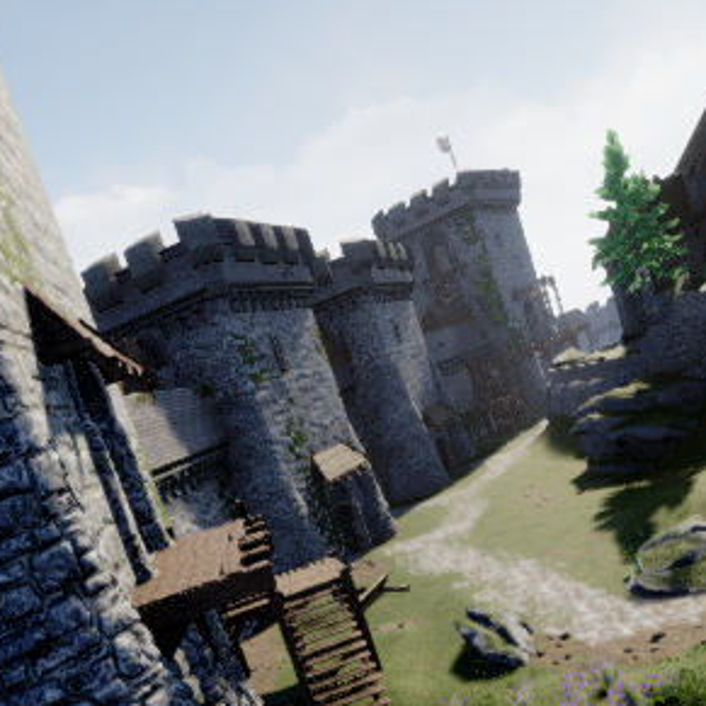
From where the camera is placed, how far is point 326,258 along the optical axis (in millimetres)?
53278

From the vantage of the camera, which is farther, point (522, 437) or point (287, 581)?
point (522, 437)

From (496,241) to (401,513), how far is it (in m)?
38.9

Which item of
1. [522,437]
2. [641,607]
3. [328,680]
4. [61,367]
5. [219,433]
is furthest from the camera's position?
[522,437]

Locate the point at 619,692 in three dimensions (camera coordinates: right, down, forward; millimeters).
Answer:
(5203, 6638, 14363)

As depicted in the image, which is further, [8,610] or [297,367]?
[297,367]

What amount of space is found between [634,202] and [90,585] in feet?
132

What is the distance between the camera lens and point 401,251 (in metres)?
59.7

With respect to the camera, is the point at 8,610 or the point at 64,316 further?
the point at 64,316

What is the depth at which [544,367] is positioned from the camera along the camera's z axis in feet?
260

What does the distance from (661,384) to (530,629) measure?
70.7 ft

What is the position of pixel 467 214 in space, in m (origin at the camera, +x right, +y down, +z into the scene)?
(10.47, -12.02, 77.96)

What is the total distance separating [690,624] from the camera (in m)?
19.0

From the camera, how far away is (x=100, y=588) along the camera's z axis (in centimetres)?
924

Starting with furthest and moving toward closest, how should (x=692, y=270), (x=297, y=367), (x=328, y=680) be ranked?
(x=692, y=270) > (x=297, y=367) > (x=328, y=680)

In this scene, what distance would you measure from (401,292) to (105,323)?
91.3 feet

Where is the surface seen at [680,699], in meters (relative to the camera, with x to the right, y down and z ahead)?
(5.97, 6.35, 13.47)

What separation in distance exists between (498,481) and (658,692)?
112ft

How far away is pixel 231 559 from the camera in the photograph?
1154 cm

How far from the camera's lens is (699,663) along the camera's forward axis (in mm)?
15955

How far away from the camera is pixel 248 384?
34394 mm

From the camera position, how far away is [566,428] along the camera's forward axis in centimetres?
5220

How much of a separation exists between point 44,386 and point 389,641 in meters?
16.8
